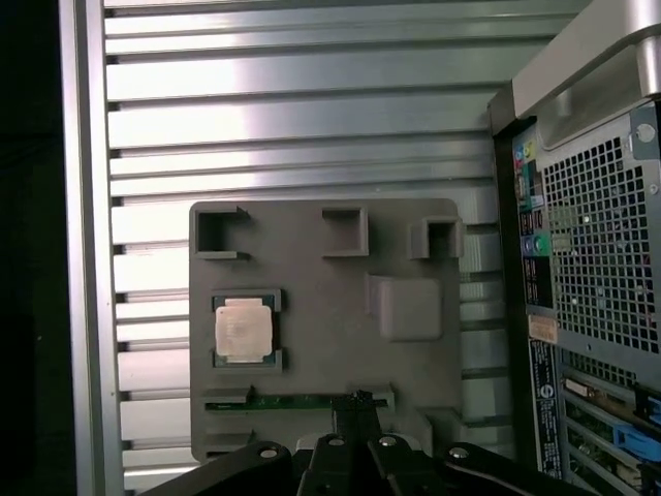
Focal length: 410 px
### Judging from the image, how far is pixel x=293, y=399 from pixel x=462, y=236? Use centimetres. Number only.
17.8

### What depth does the camera see pixel x=293, y=399 at? Use centimetres. Number only.
31.8

### Depth to pixel x=452, y=464, please. Use centimetres. Number only.
10.4

### From this vantage point, how far off is pixel x=197, y=82? Use centimetres. Number only.
34.0

### What is the distance between the camera and pixel x=462, y=236? Use centimetres. Number only.
29.5

